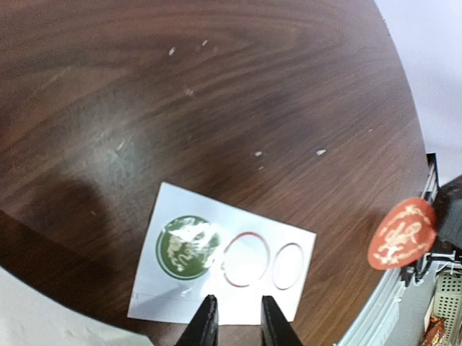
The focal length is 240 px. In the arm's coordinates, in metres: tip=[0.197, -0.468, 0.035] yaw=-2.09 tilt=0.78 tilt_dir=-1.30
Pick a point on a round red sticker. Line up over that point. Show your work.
Round red sticker: pixel (402, 233)
Spot straight below the gripper: (206, 286)
Gap right in the image: about 0.028 m
Gap up in the image: about 0.032 m
Image right, in the arm's axes = (cos(yaw), sin(yaw)) = (cos(-2.09), sin(-2.09)) = (-0.496, -0.868)
Image up, in the arm's axes = (-sin(yaw), cos(yaw)) = (0.868, -0.496)
Move = gap right * image right + gap up * image up = 0.028 * (-0.496, -0.868) + 0.032 * (0.868, -0.496) = (0.014, -0.040) m
Goal = tip + move = (0.197, -0.468) + (0.014, -0.040) = (0.211, -0.508) m
Length of the move = sqrt(0.014^2 + (-0.040)^2) = 0.042 m
Lined up already (within 0.02 m)? 0.042 >= 0.02, so no
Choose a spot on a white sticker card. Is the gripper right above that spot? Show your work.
White sticker card: pixel (224, 263)
Spot straight below the gripper: (206, 286)
Gap right in the image: about 0.011 m
Gap up in the image: about 0.011 m
Image right, in the arm's axes = (cos(yaw), sin(yaw)) = (cos(-2.09), sin(-2.09)) = (-0.496, -0.868)
Image up, in the arm's axes = (-sin(yaw), cos(yaw)) = (0.868, -0.496)
Move = gap right * image right + gap up * image up = 0.011 * (-0.496, -0.868) + 0.011 * (0.868, -0.496) = (0.004, -0.015) m
Goal = tip + move = (0.197, -0.468) + (0.004, -0.015) = (0.201, -0.483) m
Length of the move = sqrt(0.004^2 + (-0.015)^2) = 0.016 m
Lined up (within 0.02 m)? 0.016 < 0.02, so yes
